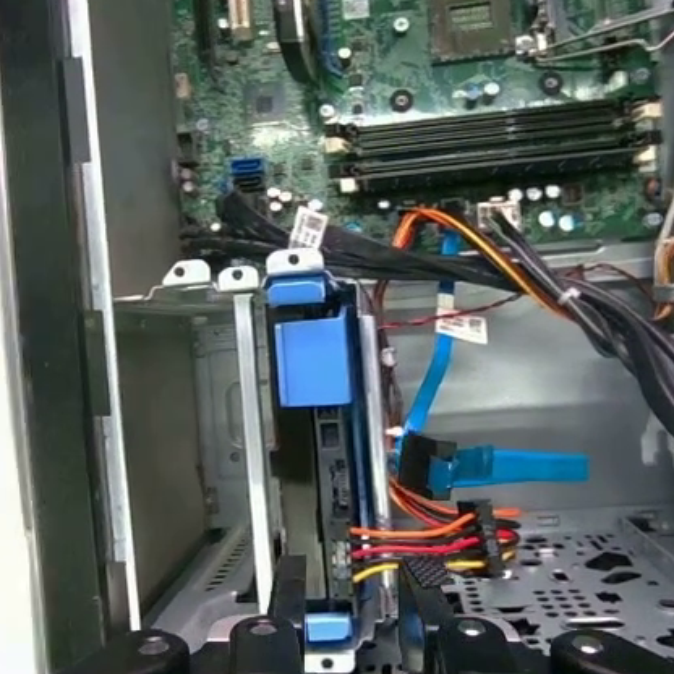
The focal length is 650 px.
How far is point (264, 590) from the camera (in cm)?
20.1
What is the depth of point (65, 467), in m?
0.189
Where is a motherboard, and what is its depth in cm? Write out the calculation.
Pixel: (362, 81)
Opposite edges: (177, 93), (655, 93)
Apparent size = 655 - 177 = 478 px
True size ≈ 24.4 cm
Distance = focal length · true size / apparent size = 650 · 24.4 / 478 = 33.2 cm
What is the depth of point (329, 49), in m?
0.331
